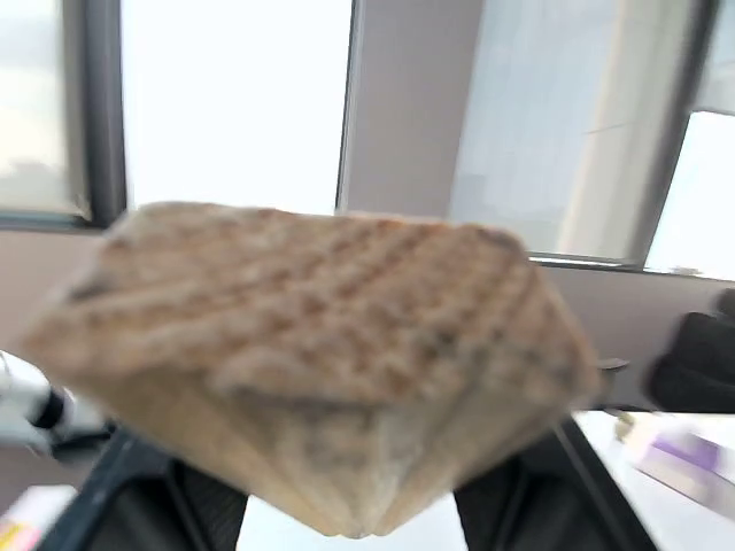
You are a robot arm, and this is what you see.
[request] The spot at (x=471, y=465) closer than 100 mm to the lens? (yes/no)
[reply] Yes
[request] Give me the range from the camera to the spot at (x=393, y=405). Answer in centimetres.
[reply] Approximately 4.9 cm.
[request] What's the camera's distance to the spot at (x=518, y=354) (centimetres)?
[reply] Looks like 5.2 cm.
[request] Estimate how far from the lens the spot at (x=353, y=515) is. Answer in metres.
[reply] I'd say 0.062 m.
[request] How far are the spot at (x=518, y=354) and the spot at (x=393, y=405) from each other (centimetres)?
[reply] It's about 2.1 cm.
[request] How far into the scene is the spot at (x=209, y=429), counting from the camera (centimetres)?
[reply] It's roughly 5.1 cm from the lens.
